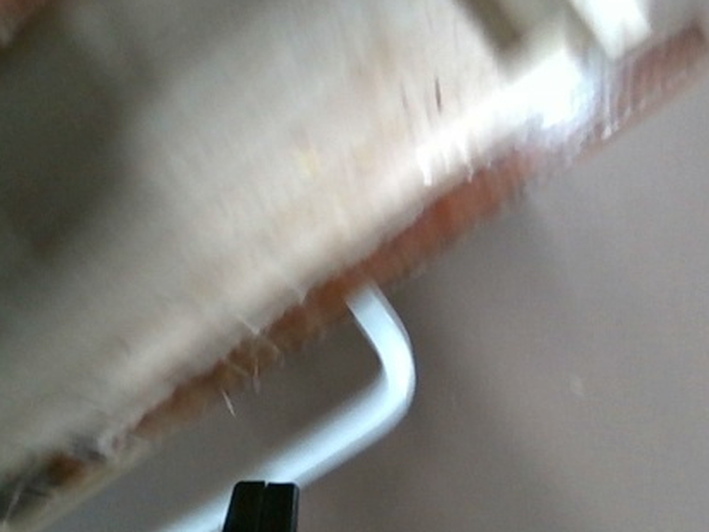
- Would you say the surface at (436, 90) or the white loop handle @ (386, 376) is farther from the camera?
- the white loop handle @ (386, 376)
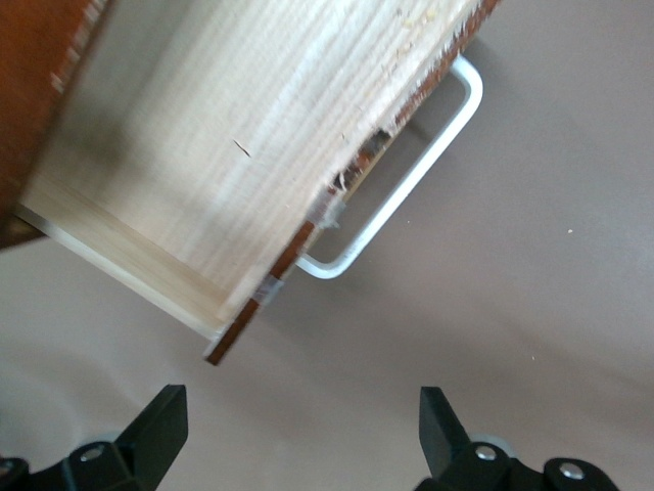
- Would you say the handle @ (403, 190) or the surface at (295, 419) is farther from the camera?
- the surface at (295, 419)
